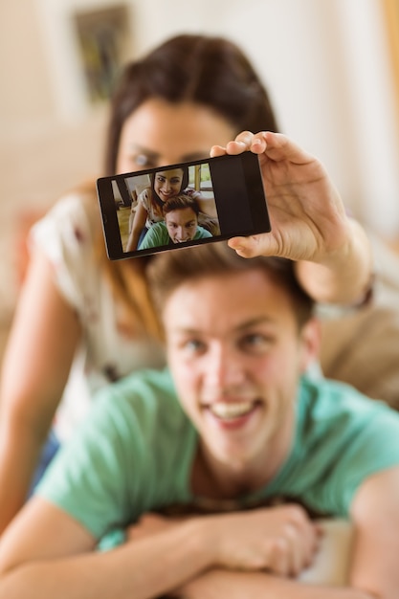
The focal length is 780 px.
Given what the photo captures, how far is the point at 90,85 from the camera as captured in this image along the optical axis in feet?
12.6

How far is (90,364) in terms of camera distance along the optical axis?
59.0 inches

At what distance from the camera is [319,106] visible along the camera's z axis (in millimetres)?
3951

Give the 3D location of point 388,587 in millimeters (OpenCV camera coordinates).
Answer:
(218, 332, 892)

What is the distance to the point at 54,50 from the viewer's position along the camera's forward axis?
3.71 meters

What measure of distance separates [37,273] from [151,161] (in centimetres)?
36

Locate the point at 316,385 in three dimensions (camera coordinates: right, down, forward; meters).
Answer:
(0.19, 0.14, 1.25)

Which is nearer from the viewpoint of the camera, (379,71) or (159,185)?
(159,185)

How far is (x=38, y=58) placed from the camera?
147 inches

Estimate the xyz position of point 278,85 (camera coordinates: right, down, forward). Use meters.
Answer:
(0.41, -1.10, 3.97)

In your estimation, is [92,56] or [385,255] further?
[92,56]

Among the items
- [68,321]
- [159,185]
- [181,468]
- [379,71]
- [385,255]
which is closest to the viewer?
[159,185]

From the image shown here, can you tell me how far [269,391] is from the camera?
1.04m

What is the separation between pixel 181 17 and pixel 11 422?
9.94 feet

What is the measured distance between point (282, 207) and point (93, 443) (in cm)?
52

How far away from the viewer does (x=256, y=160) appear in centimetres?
67

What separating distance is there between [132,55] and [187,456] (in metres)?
3.08

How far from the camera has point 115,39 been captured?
12.5ft

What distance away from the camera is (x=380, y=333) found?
1.64 meters

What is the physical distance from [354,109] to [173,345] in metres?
3.09

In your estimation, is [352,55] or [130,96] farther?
[352,55]

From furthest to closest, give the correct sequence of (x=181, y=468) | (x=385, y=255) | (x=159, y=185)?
(x=385, y=255) → (x=181, y=468) → (x=159, y=185)

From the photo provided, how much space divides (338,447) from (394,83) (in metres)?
2.89
